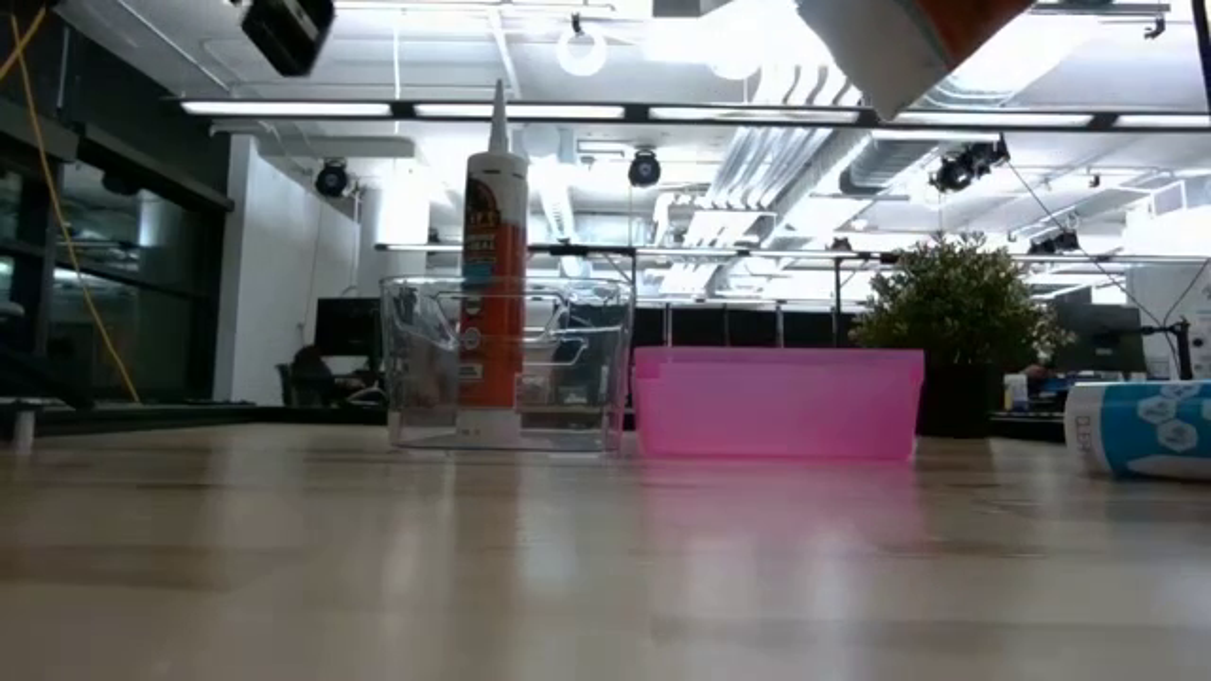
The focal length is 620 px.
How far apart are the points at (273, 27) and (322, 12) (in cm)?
4.8
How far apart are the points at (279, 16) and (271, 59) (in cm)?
2.6
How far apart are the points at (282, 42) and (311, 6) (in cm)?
5.2
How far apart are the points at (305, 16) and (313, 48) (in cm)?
1.9
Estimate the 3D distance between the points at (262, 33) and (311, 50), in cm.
2.8
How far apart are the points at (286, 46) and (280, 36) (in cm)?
0.5
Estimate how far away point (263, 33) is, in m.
0.32
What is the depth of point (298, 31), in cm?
34.7
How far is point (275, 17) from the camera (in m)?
0.34
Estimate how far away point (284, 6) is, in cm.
33.4
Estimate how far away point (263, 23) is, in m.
0.31
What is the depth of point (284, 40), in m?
0.32
